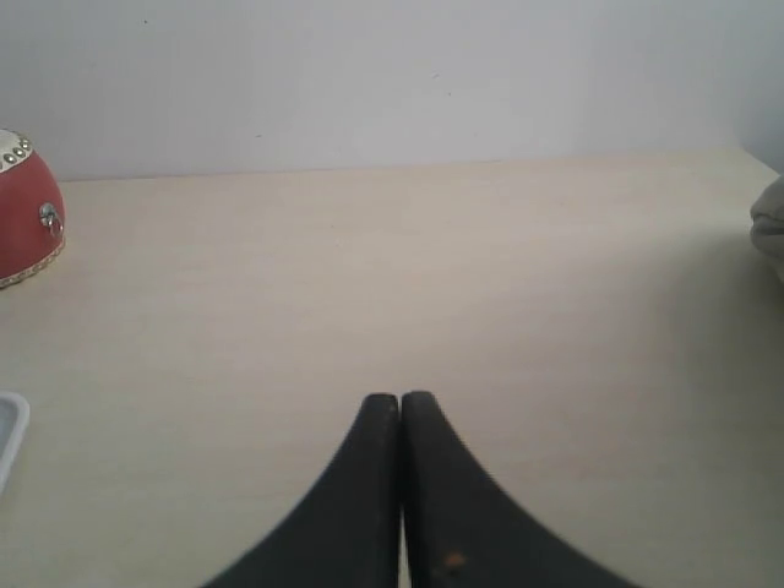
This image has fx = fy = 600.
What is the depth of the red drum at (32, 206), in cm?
49.2
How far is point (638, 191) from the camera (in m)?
0.61
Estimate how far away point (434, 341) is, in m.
0.42
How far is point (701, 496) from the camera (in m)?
0.32
